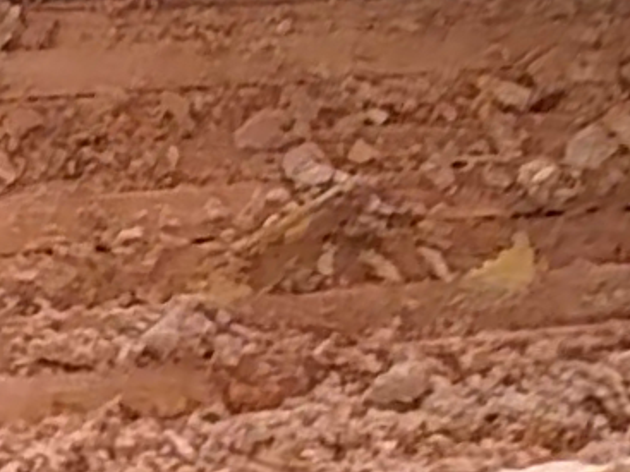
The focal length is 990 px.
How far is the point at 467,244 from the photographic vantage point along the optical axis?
38.1cm

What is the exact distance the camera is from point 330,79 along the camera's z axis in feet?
1.270

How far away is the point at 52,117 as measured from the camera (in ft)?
1.195

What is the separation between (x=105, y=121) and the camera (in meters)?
0.367

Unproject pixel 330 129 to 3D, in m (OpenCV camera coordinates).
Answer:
(0.006, -0.041, 0.381)

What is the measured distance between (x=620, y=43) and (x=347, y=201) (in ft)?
0.445

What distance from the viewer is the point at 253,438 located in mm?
342

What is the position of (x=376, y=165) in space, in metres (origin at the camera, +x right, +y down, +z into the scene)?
(0.023, -0.027, 0.378)

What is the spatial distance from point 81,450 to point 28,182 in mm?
98

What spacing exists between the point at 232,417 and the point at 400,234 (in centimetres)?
9.3

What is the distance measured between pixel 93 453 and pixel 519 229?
7.05 inches

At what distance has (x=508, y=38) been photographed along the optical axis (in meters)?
0.404

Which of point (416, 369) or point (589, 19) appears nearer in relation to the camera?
point (416, 369)

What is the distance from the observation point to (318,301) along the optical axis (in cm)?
36.8

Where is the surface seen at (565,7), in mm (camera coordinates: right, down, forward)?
(100, -92, 408)

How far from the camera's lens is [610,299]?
0.388 m

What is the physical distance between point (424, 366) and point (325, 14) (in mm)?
142

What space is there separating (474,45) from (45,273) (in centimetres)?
19.1

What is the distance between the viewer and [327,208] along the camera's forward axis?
36.6cm

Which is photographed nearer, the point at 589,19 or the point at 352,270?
the point at 352,270
